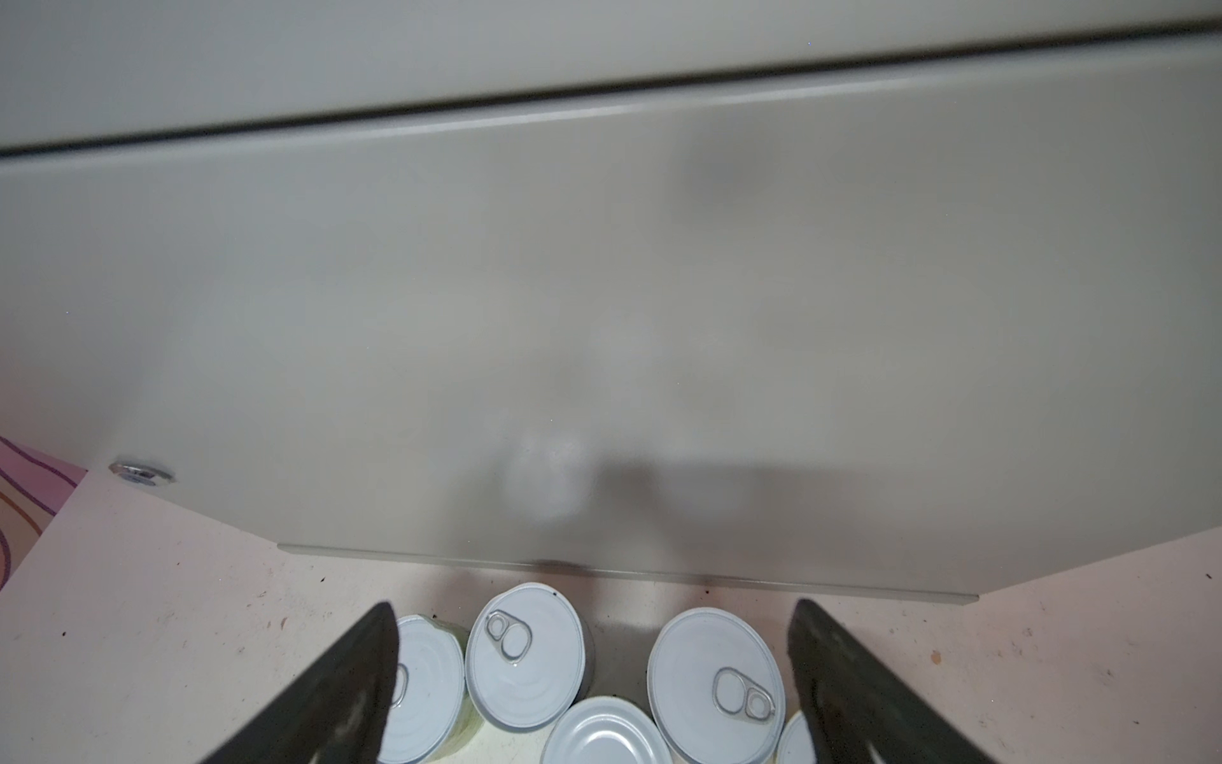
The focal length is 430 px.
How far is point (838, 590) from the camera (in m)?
0.305
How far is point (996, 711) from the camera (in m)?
0.266
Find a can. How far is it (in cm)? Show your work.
Location: (715, 675)
Opposite edges: (647, 686), (783, 686)
Size in the image = 783 - 647 = 136 px
Actual size ≈ 7.5 cm
Depth = focal length * actual size / size in the image = 430 * 7.5 / 136 = 23.7 cm
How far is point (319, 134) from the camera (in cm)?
6.9
